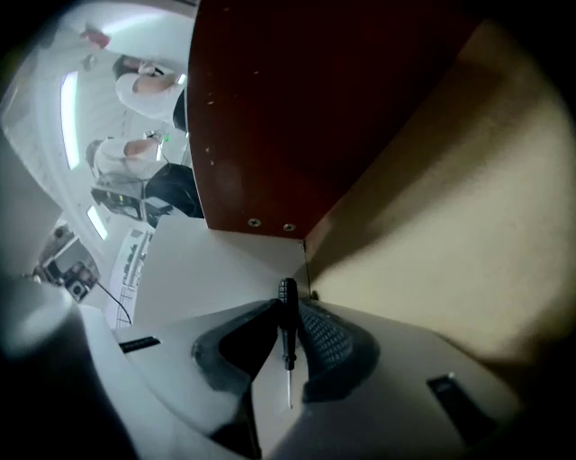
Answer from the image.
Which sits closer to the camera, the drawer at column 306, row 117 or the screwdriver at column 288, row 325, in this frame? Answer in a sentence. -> The nearer one is the drawer.
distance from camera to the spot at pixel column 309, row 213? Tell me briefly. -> Maybe 11.0cm.
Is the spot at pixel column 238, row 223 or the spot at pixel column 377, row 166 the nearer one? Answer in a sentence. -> That's the spot at pixel column 377, row 166.
